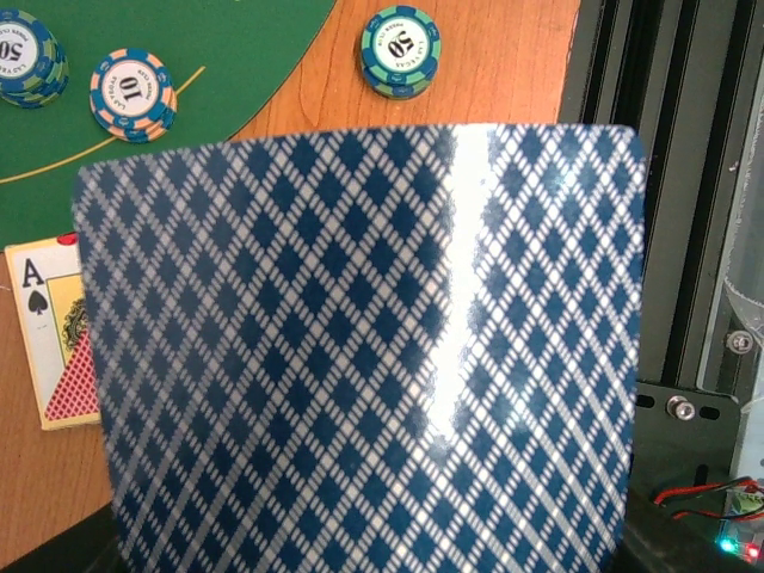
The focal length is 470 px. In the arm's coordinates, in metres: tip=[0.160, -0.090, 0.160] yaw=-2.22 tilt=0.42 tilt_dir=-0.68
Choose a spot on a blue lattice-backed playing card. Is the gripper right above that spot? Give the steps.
Blue lattice-backed playing card: at (364, 334)
Where the gripper would land: (376, 349)
Gap right in the image ≈ -0.002 m
Gap up in the image ≈ 0.031 m
Image right, in the arm's axes = (cos(yaw), sin(yaw)) = (cos(-2.22), sin(-2.22)) = (-0.605, -0.797)
Image up, in the arm's axes = (-sin(yaw), cos(yaw)) = (0.797, -0.605)
Move = gap right × image right + gap up × image up = -0.002 × (-0.605, -0.797) + 0.031 × (0.797, -0.605) = (0.026, -0.017) m
Goal = tip + move = (0.160, -0.090) + (0.026, -0.017) = (0.186, -0.107) m
Length of the move = √(0.026² + (-0.017)²) = 0.031 m
Lined up (within 0.02 m)? 0.031 ≥ 0.02, so no
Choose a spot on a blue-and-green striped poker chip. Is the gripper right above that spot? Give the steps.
Blue-and-green striped poker chip: at (399, 60)
Where the gripper would land: (376, 349)
Gap right in the image ≈ 0.012 m
Gap up in the image ≈ 0.147 m
Image right, in the arm's axes = (cos(yaw), sin(yaw)) = (cos(-2.22), sin(-2.22)) = (-0.605, -0.797)
Image up, in the arm's axes = (-sin(yaw), cos(yaw)) = (0.797, -0.605)
Move = gap right × image right + gap up × image up = 0.012 × (-0.605, -0.797) + 0.147 × (0.797, -0.605) = (0.110, -0.098) m
Goal = tip + move = (0.160, -0.090) + (0.110, -0.098) = (0.270, -0.188) m
Length of the move = √(0.110² + (-0.098)²) = 0.147 m
Lined up (within 0.02 m)? 0.147 ≥ 0.02, so no
